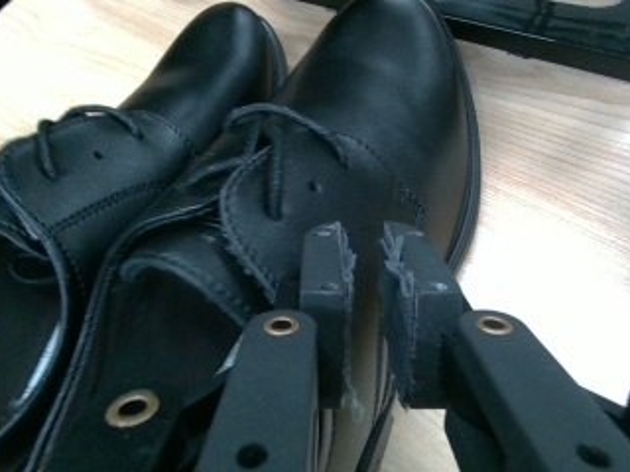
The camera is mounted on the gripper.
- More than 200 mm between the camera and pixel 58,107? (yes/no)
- Yes.
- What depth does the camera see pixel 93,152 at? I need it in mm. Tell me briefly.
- That's 166 mm.
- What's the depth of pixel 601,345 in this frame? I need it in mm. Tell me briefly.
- Maybe 159 mm.
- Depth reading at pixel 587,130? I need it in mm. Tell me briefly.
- 197 mm, roughly.
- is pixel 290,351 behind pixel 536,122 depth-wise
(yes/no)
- No.
